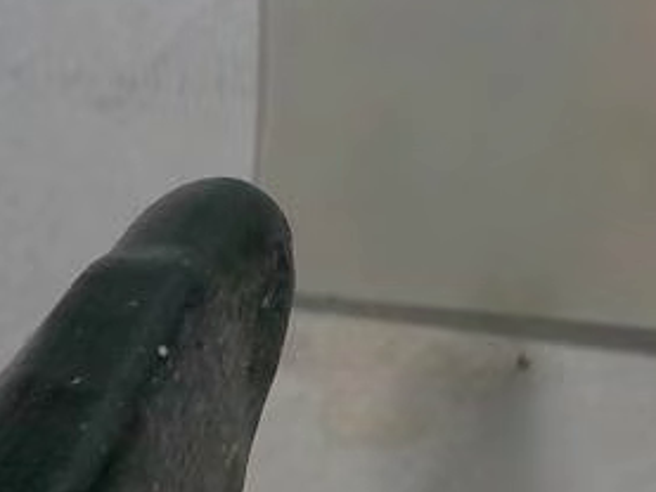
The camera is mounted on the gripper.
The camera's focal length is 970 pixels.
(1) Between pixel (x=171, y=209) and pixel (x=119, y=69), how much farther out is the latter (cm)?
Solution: 22.5
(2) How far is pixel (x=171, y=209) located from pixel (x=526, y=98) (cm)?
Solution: 21.2
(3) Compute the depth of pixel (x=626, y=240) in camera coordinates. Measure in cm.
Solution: 30.0
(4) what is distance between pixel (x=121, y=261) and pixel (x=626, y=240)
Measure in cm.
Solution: 24.4
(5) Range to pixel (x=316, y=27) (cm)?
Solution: 30.1
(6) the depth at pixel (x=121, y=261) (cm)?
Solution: 8.3
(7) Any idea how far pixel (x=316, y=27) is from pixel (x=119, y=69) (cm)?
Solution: 6.7
